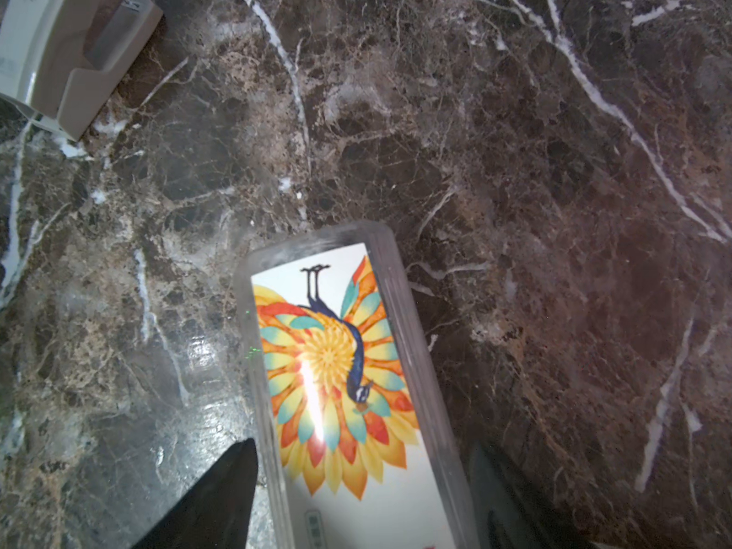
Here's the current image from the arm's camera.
> What's the as-the-crow-flies distance from the spot at [500, 331] to the peacock-label bottle at pixel [329, 356] (millimetres)? Reply in plain English.
The distance is about 96 mm.
> Could you estimate how far the spot at [680, 514] is from the camera (millimetres)? Reply in plain English.
It's roughly 136 mm from the lens.
> i need the depth for the peacock-label bottle at pixel [329, 356]
Answer in millimetres. Reply in plain English.
Estimated at 104 mm.
> which one is more distant the spot at [330, 533] or the spot at [500, 331]
Reply in plain English.
Probably the spot at [500, 331].
> I need to know: is the spot at [693, 379] over 330 mm from the camera? Write 1 for yes and 0 for no.
0
